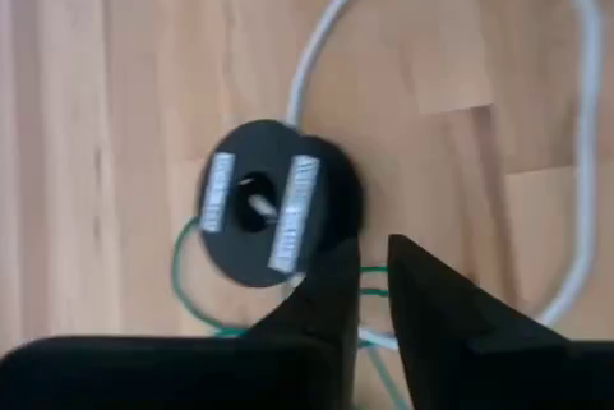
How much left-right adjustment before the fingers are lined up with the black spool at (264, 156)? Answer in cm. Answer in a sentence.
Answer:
Relative to the jaws, the side-to-side position of the black spool at (264, 156) is 4.1cm to the left.
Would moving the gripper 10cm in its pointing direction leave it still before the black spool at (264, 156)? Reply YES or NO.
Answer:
NO
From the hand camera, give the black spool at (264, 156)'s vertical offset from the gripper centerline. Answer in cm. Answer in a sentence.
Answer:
In the wrist view, the vertical jog that puts the tool tip in line with the black spool at (264, 156) is 0.9cm up.
